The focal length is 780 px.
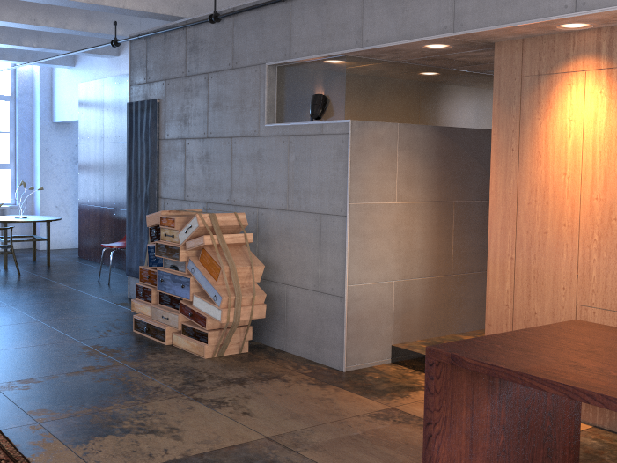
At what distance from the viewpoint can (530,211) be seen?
18.6ft

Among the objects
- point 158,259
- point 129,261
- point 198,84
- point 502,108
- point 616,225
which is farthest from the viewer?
point 129,261

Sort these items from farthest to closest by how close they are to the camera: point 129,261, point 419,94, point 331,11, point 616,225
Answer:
point 129,261 → point 419,94 → point 331,11 → point 616,225

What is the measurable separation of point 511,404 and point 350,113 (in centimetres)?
357

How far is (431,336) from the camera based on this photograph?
7.31 m

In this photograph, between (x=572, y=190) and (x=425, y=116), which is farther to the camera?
(x=425, y=116)

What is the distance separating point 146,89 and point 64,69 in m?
5.86

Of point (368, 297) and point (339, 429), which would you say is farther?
point (368, 297)

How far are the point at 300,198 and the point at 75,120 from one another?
850cm

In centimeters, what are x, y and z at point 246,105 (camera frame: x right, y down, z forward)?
(-62, -126, 776)

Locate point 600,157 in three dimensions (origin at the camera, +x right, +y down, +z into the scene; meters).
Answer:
(1.96, -0.50, 5.21)

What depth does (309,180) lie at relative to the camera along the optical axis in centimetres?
698

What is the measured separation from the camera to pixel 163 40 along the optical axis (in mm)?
9145

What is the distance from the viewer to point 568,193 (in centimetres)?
542

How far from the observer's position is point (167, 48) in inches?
357

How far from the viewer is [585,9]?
185 inches

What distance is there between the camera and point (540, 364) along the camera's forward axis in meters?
3.18

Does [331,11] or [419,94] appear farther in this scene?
[419,94]

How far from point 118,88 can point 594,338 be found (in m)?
10.4

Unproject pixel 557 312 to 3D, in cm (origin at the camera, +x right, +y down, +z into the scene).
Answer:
(177, 57, 552)

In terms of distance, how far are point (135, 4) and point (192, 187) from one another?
2167mm

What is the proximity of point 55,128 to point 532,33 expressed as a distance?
11.9 m

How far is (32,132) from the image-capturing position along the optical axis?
1543 centimetres
